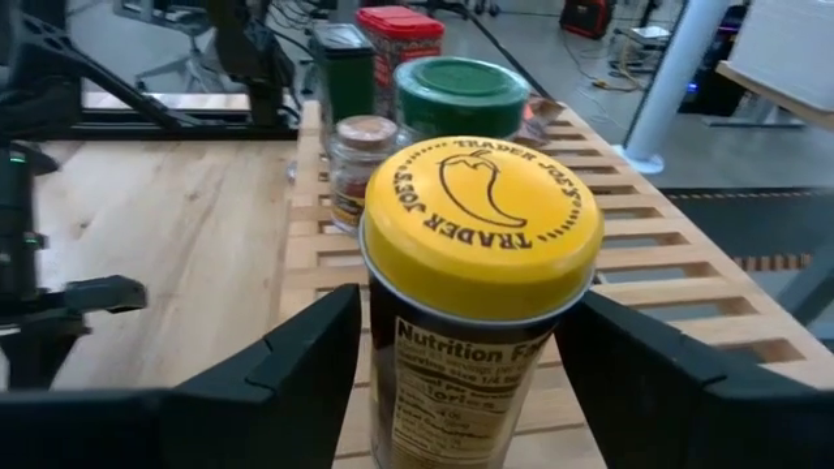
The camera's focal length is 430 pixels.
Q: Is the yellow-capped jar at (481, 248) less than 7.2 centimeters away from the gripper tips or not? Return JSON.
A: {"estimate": true}
